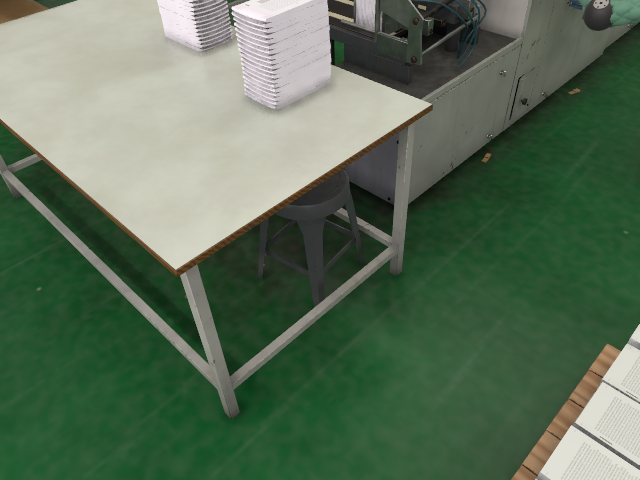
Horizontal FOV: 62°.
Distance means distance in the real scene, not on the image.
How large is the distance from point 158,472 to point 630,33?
13.126 ft

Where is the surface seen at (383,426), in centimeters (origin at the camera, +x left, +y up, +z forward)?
(-20.0, -58.7, 166.7)

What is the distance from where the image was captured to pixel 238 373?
1.645m

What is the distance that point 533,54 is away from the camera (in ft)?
8.630

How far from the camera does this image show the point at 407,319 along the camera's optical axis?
1969 mm

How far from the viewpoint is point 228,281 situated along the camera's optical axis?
7.041 ft

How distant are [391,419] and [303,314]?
1.709 ft

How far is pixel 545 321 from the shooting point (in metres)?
1.935

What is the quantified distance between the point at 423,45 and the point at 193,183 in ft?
5.120

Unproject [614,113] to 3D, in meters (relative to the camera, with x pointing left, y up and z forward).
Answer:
(-1.638, 0.703, 2.946)

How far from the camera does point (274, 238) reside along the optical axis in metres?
2.095

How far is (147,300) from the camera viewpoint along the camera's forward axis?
209.0 cm

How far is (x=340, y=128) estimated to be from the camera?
1550 mm

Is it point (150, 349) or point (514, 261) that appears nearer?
point (150, 349)

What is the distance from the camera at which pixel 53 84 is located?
1.835 metres

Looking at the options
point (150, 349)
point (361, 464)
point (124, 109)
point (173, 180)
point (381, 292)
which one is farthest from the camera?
point (381, 292)

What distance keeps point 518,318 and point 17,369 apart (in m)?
1.814

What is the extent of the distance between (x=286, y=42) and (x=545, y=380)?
135.9 centimetres

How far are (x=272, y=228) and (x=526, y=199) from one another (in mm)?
1174

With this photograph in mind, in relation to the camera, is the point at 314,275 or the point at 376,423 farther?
the point at 314,275

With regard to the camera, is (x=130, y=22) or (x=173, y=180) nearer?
(x=173, y=180)

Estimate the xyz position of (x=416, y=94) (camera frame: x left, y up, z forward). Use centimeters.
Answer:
(-39.0, 58.8, 214.2)

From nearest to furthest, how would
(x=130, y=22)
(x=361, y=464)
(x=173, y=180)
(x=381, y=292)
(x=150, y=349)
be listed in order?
1. (x=173, y=180)
2. (x=361, y=464)
3. (x=150, y=349)
4. (x=381, y=292)
5. (x=130, y=22)
